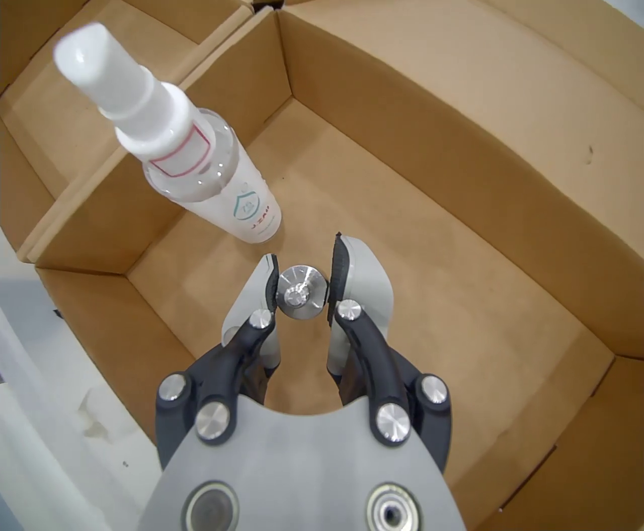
Operator: When you look at this photo, can you tell me which of the two, pixel column 77, row 307 or the upright spray bottle @ column 201, row 167, is positioned farther away from the camera that took it? Return JSON.
Robot: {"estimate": "pixel column 77, row 307"}
Operator: need distance the upright spray bottle @ column 201, row 167 to pixel column 77, row 307
Use millimeters. Return JSON.
Robot: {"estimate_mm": 124}
Operator: dist pixel column 365, row 216 to pixel column 515, row 37? Use millimeters. Return JSON.
Robot: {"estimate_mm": 194}
Operator: When you look at this picture and think about how far things are from the camera, which would you say is nearer, pixel column 295, row 411 or pixel column 419, row 84? Return JSON.
Robot: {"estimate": "pixel column 419, row 84"}
Operator: distance camera pixel column 220, row 377
Use millimeters. Return JSON.
Robot: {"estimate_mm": 67}
Operator: Checking: how far is pixel column 515, row 270 from my camera right now? Use millimeters. Return JSON.
Robot: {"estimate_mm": 161}
Operator: Estimate how far pixel column 419, row 84 lies from pixel column 220, row 377 in the physical scene. Use millimeters. Return JSON.
Robot: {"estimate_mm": 155}
Operator: Guess how far pixel column 515, row 37 is from the lens. Use millimeters. Return JSON.
Robot: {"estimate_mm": 170}
